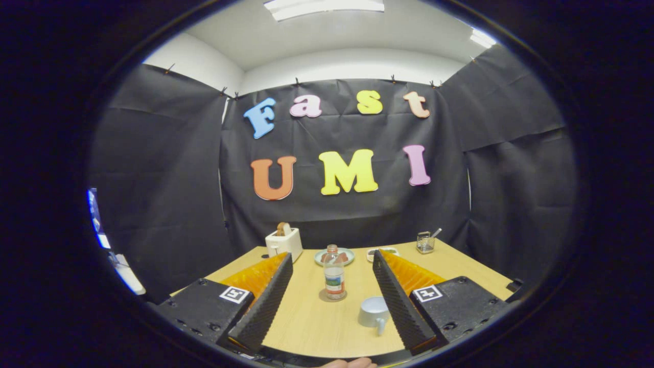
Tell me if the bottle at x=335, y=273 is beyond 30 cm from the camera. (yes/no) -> Yes
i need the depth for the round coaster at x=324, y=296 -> The round coaster at x=324, y=296 has a depth from the camera of 43.8 cm.
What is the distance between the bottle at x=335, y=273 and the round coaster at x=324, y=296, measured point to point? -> The straight-line distance between the bottle at x=335, y=273 and the round coaster at x=324, y=296 is 13.1 cm.
